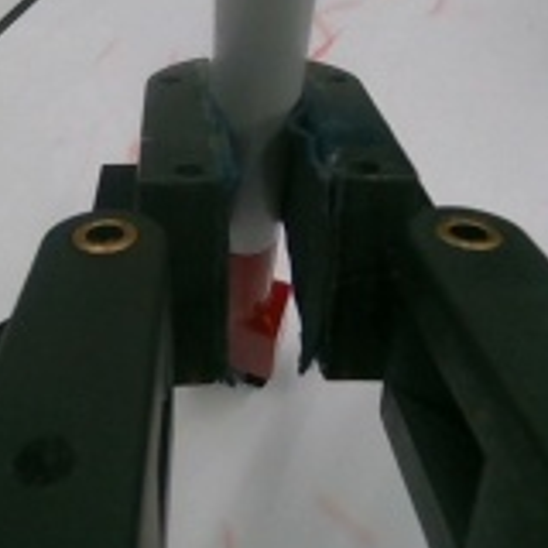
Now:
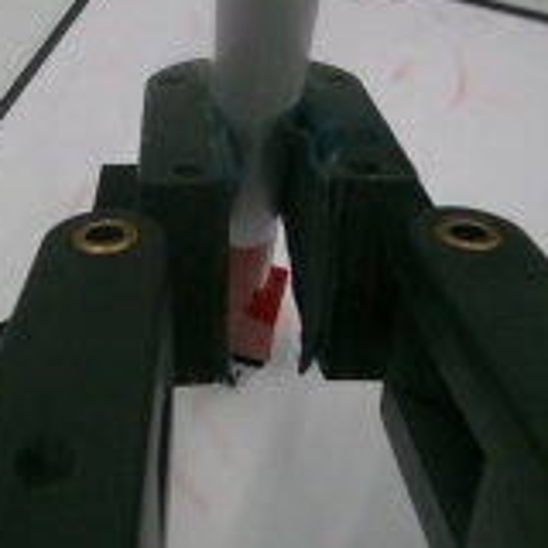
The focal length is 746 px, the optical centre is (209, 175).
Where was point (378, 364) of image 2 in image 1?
on the gripper
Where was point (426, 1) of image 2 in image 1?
out of view
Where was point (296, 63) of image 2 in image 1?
on the gripper
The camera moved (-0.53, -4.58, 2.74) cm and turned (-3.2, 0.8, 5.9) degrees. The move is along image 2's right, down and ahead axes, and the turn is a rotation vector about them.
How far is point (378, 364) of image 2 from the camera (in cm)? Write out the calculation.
Match in image 1: it moves with the camera, so can't triangulate
Depth ≈ 8.7 cm
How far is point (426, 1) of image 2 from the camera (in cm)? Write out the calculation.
Match in image 1: out of view, so can't triangulate
Depth ≈ 19.9 cm
